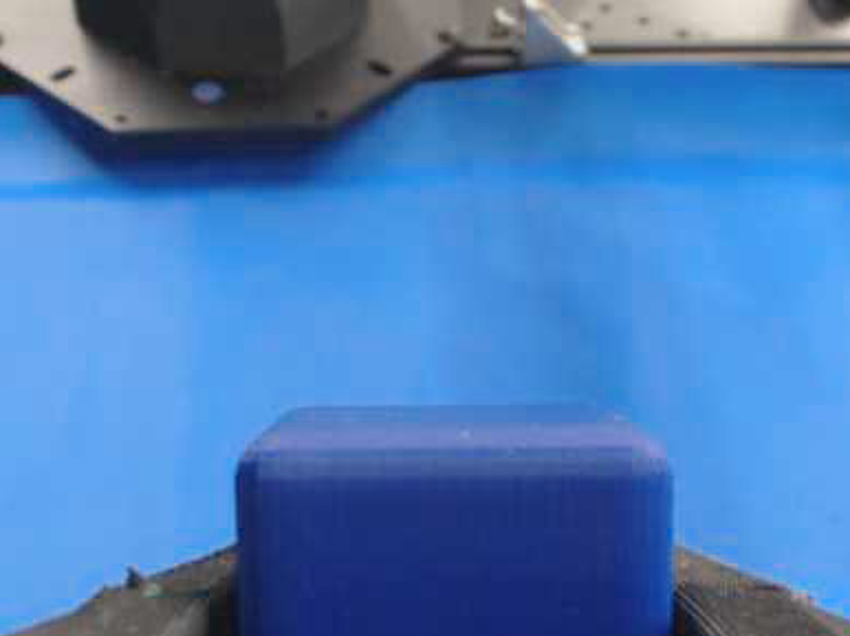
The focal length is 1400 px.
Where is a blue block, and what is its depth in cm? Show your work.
Position in the image: (454, 621)
Edges: (238, 629), (670, 629)
Size in the image = 670 − 238 = 432 px
Actual size ≈ 4.2 cm
Depth = focal length × actual size / size in the image = 1400 × 4.2 / 432 = 13.6 cm
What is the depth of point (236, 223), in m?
0.545
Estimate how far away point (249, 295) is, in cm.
52.2
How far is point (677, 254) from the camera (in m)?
0.549
